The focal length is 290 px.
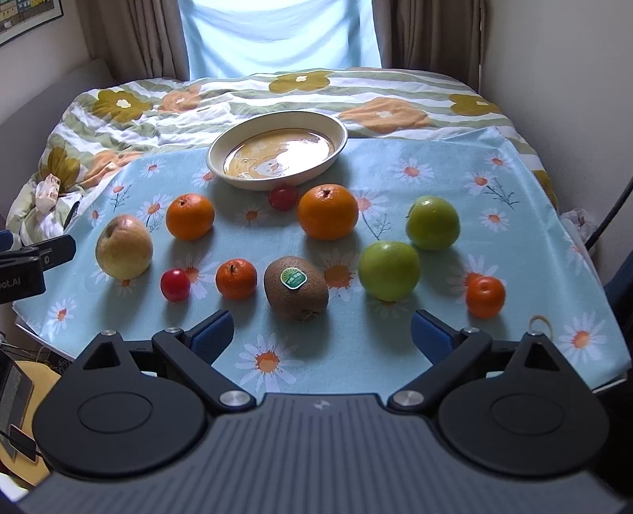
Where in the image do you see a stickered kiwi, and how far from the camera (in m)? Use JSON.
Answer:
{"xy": [296, 288], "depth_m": 0.230}

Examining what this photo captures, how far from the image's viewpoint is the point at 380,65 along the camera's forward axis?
1.44 meters

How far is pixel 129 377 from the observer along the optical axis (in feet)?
0.18

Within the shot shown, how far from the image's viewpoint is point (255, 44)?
1392mm

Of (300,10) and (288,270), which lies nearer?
(288,270)

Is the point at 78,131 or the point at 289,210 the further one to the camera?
the point at 78,131

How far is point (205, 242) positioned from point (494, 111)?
1.03 metres

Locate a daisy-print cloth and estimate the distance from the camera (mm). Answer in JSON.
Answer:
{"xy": [495, 245], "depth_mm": 283}

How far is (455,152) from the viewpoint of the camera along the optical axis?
0.41 meters

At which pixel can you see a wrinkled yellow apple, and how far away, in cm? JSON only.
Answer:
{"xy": [124, 252], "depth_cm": 25.8}

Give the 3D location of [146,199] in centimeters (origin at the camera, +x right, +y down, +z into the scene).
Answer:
(-26.5, -6.7, 39.5)

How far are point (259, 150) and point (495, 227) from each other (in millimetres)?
348

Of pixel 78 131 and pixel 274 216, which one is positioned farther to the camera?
pixel 78 131

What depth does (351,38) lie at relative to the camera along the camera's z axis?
1.36 meters

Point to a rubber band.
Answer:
[540,324]

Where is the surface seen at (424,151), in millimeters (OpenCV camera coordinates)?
(157, -137, 410)

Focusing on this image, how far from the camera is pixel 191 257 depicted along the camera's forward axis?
30.9 centimetres

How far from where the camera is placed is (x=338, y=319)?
9.74 inches

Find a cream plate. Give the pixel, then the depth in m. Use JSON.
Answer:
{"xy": [237, 180], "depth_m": 0.336}

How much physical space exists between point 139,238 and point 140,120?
112.4 cm

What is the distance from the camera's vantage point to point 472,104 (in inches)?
35.71

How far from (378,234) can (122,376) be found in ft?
0.91
